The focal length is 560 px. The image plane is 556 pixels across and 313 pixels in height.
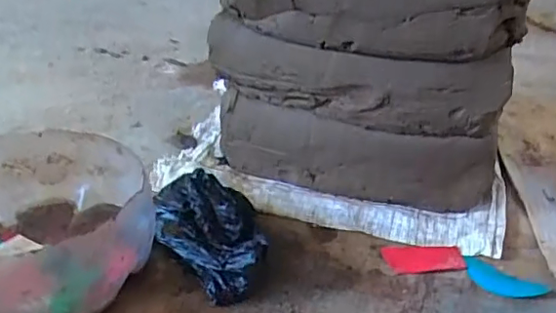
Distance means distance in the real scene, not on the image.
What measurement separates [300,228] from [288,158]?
11.8 centimetres

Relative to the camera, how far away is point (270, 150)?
2.812 ft

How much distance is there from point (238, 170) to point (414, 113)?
0.316 meters

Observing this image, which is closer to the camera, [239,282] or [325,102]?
[239,282]

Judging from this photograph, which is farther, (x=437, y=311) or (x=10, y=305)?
(x=437, y=311)

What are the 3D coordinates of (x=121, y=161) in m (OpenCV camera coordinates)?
(-0.194, 0.006, 0.746)

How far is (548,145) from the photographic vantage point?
0.981 m

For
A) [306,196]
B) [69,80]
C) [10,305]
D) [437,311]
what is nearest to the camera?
[10,305]

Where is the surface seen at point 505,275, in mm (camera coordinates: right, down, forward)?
(300, 157, 704)

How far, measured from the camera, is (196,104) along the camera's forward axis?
1.144 m

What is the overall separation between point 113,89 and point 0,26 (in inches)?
18.72

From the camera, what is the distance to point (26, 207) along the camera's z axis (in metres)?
0.776

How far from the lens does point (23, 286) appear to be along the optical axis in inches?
22.43

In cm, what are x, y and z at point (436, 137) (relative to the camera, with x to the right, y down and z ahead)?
(21.3, -2.5, 73.1)

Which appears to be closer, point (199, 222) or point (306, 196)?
point (199, 222)

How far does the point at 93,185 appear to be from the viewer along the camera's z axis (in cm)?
78.6

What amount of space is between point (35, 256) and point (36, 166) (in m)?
0.242

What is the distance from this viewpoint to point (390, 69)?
70.0cm

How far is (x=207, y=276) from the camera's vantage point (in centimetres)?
68.4

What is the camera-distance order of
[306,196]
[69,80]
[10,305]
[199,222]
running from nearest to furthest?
[10,305] < [199,222] < [306,196] < [69,80]

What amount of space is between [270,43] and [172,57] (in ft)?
2.066

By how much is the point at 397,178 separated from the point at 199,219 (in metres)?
0.282

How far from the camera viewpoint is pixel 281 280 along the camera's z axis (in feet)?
2.318
